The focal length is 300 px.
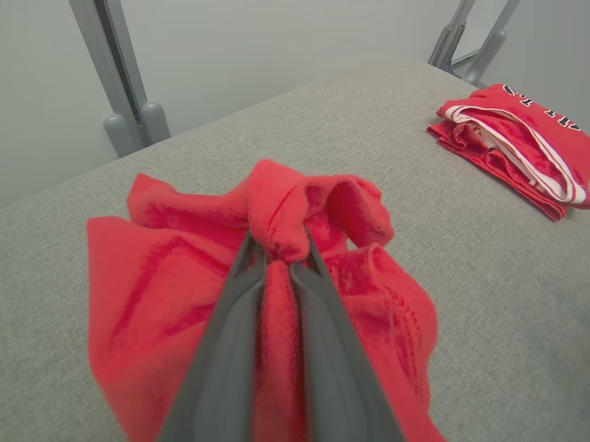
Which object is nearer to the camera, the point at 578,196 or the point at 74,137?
the point at 578,196

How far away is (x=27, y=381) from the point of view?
0.571 ft

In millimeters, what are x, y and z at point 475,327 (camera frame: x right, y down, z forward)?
(136, 81, 229)

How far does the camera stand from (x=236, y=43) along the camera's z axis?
56.1 centimetres

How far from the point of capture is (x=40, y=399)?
169 mm

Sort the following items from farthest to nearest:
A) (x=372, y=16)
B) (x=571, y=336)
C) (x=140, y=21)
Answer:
1. (x=372, y=16)
2. (x=140, y=21)
3. (x=571, y=336)

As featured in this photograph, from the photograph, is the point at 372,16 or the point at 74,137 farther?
the point at 372,16

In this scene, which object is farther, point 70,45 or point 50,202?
point 70,45

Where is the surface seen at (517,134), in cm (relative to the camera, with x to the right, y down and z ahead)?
(25.9, -10.1, 34.9)

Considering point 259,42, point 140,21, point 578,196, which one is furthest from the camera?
point 259,42

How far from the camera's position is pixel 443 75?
0.484m

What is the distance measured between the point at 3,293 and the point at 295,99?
1.183 feet

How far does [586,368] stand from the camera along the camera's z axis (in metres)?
0.229

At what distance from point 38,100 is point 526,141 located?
663mm

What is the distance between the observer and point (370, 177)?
0.305 m

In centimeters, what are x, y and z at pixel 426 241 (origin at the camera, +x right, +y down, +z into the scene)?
(11.4, 1.8, 26.6)

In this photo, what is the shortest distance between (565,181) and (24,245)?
517 mm

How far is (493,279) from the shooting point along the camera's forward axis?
256mm

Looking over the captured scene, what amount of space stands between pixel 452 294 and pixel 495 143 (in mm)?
200

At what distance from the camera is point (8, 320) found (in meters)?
0.195

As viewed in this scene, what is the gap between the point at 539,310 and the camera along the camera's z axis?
247mm

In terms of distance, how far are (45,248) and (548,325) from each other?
1.348 ft

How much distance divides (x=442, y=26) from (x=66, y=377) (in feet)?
3.968
